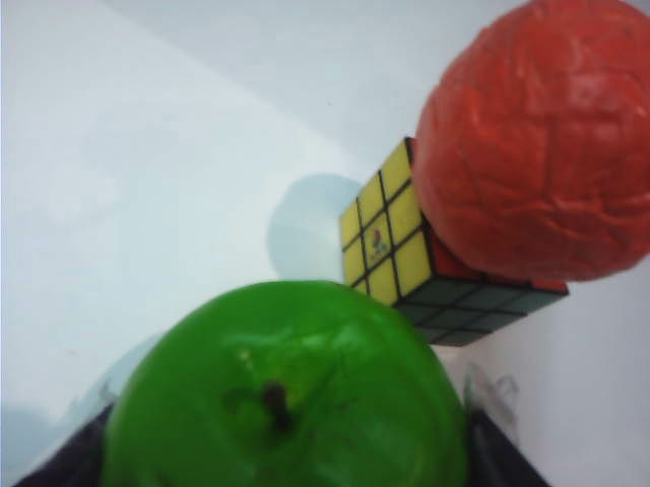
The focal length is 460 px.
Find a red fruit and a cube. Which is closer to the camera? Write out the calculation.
Red fruit: at (531, 167), depth ≈ 9.4 cm
Cube: at (398, 263), depth ≈ 15.0 cm
Comparison: 9.4 < 15.0
Answer: red fruit
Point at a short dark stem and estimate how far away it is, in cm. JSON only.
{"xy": [274, 396], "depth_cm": 8.6}
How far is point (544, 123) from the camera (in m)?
0.091
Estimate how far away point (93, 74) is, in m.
0.179
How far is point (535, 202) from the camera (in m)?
0.096
